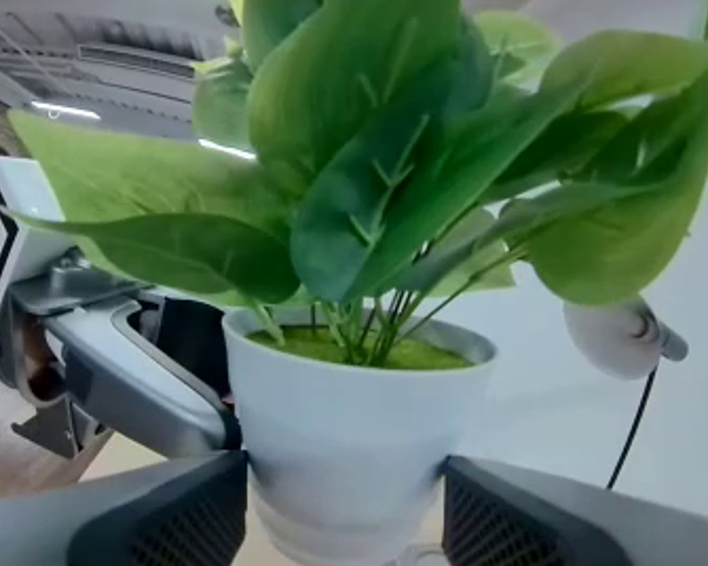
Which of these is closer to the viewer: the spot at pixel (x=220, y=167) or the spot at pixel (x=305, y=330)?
spot at pixel (x=220, y=167)
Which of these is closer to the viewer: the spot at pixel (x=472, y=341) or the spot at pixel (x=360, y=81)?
spot at pixel (x=360, y=81)
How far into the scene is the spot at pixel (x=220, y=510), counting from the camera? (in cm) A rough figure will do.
7
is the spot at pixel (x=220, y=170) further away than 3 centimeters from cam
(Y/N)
Y
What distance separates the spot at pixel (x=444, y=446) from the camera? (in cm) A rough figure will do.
8
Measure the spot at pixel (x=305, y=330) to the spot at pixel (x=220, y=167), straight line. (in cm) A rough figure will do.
5
